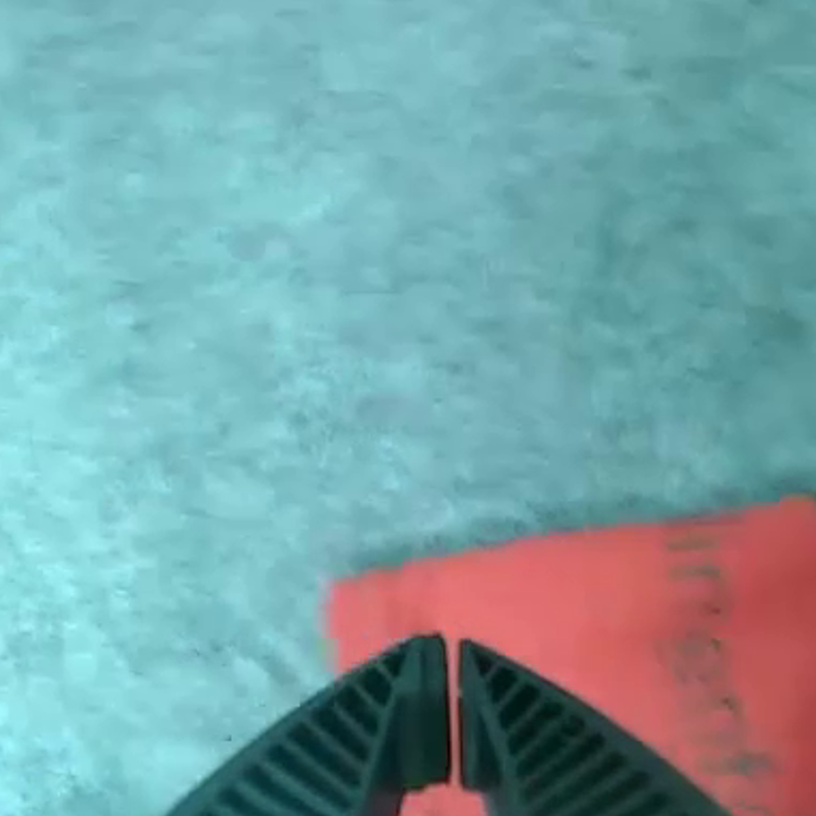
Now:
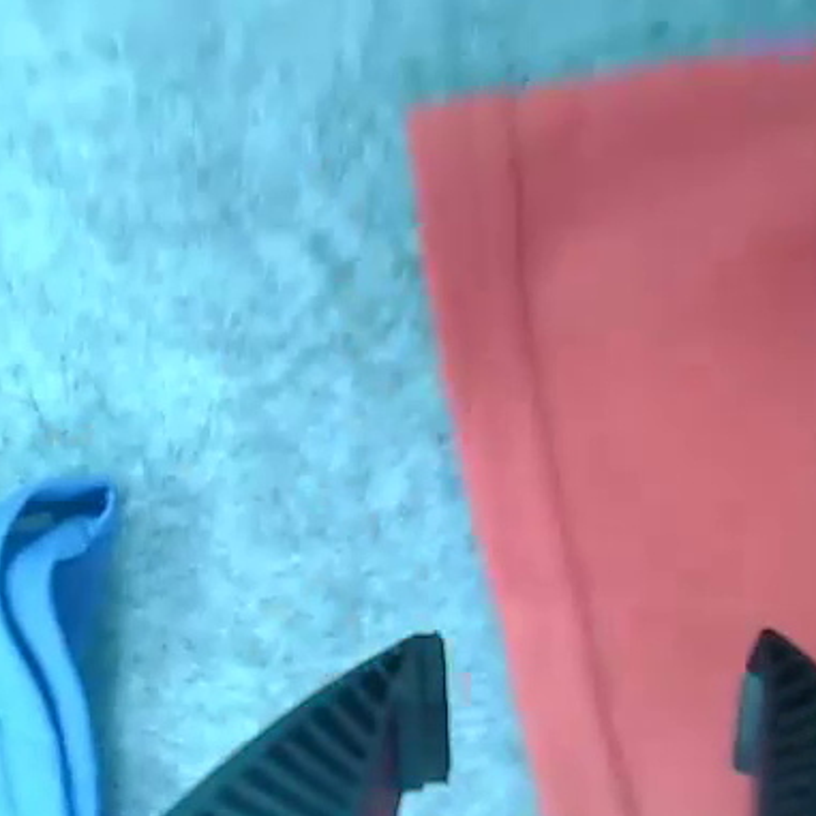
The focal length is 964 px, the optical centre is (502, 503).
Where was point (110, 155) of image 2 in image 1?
[138, 611]
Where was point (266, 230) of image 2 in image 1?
[234, 654]
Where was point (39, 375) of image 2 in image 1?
[76, 756]
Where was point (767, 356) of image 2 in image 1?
hidden
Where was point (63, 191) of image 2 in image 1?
[106, 634]
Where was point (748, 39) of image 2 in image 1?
[540, 530]
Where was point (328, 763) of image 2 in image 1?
on the gripper
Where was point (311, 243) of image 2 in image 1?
[263, 662]
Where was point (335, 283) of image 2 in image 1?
[277, 688]
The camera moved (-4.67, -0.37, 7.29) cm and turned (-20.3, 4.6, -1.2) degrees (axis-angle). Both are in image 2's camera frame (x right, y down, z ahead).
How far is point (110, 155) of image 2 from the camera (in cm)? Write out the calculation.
In image 1: (138, 611)
Lens distortion: small
Without the rotation = (138, 611) rotated by (20.3, -4.6, 1.2) degrees = (37, 253)
Parallax in y = 253 − 155 = 98 px
Pixels from centre = 253 − 503 = -250 px
Depth = (focal length × move down − pixels from centre × move ahead) ÷ parallax = (964 × (-0.37) − (-250) × 7.29) ÷ 98 = (-356.68 − (-1822.5)) ÷ 98 = 1465.82 ÷ 98 = 15.0 cm
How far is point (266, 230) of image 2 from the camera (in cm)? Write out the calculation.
In image 1: (234, 654)
Lens distortion: small
Without the rotation = (234, 654) rotated by (20.3, -4.6, 1.2) degrees = (145, 301)
Parallax in x = 145 − 266 = -121 px
Pixels from centre = 145 − 502 = -357 px
Depth = (focal length × move right − pixels from centre × move ahead) ÷ parallax = (964 × (-4.67) − (-357) × 7.29) ÷ (-121) = (-4501.88 − (-2602.53)) ÷ (-121) = -1899.35 ÷ (-121) = 15.7 cm
